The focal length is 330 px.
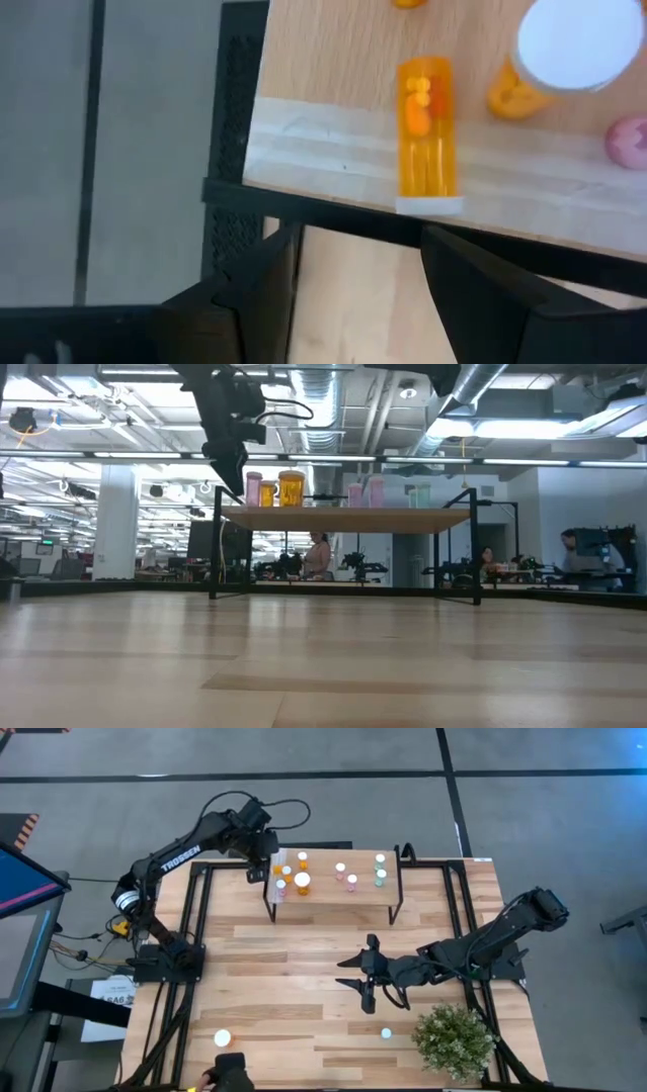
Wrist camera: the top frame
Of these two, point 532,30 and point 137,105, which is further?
point 137,105

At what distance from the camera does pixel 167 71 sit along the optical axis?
1384mm

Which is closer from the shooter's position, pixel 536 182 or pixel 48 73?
pixel 536 182

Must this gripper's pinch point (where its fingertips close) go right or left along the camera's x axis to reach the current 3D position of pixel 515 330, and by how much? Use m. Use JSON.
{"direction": "right", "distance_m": 0.025}

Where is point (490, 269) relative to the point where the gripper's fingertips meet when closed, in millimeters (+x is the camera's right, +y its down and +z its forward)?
(26, 0, -36)

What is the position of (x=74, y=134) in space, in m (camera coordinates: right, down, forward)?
(-1.208, -0.245, 1.549)

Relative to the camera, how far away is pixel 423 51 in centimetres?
14.6

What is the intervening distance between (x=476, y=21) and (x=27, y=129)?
2.194m

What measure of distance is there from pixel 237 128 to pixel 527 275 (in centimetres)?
64.1

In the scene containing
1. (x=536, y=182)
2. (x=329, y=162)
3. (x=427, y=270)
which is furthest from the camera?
(x=329, y=162)

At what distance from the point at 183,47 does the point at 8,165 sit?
1204mm

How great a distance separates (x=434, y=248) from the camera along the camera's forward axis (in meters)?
0.093

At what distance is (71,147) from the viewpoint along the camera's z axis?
5.115 feet

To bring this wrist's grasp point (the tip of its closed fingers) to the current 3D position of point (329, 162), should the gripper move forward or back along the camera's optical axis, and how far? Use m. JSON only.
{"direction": "forward", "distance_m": 0.049}

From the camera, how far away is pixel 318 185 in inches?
6.32

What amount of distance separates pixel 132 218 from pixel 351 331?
146.6 cm

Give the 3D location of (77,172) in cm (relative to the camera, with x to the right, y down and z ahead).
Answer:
(-119.5, -6.1, 155.1)

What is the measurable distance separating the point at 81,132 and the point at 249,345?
6.194 feet

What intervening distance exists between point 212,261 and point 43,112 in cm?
157.2

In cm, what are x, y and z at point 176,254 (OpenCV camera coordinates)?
(-65.0, 29.8, 140.7)

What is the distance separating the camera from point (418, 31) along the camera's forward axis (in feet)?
0.482

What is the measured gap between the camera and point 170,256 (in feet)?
4.643

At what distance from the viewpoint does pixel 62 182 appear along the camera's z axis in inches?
62.30

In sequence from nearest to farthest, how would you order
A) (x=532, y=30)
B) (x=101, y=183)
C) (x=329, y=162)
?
(x=532, y=30), (x=329, y=162), (x=101, y=183)

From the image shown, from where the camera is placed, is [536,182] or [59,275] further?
[59,275]

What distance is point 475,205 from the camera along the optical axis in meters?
0.133

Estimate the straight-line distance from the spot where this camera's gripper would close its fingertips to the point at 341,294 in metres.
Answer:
0.222
